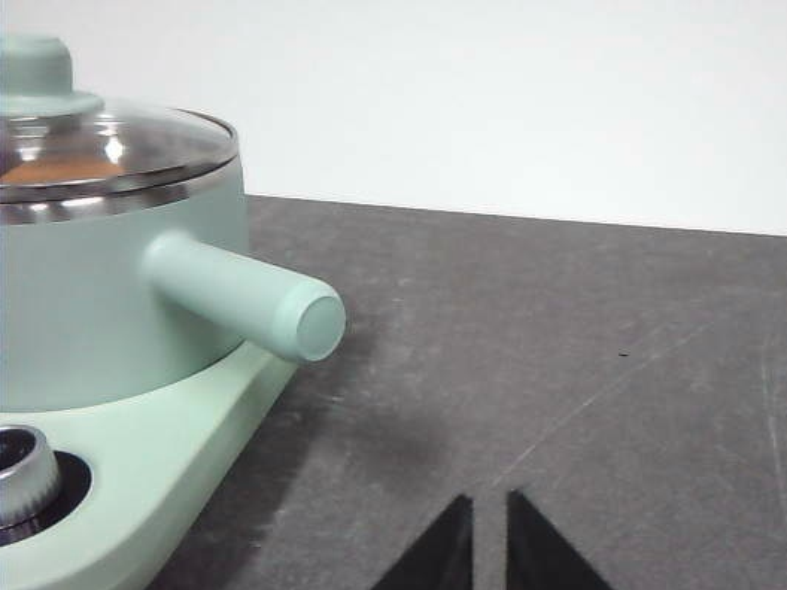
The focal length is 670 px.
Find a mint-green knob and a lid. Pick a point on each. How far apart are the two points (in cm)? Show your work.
Mint-green knob: at (33, 60), depth ≈ 27.1 cm
Lid: at (73, 145), depth ≈ 27.2 cm
Difference across the image ≈ 3.9 cm
Depth difference = 27.2 - 27.1 = 0.1 cm
Total distance = sqrt(difference across the image^2 + depth difference^2) = sqrt(3.9^2 + 0.1^2) = 3.9 cm
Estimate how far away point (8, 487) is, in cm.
21.5
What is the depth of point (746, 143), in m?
0.677
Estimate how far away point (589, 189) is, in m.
0.710
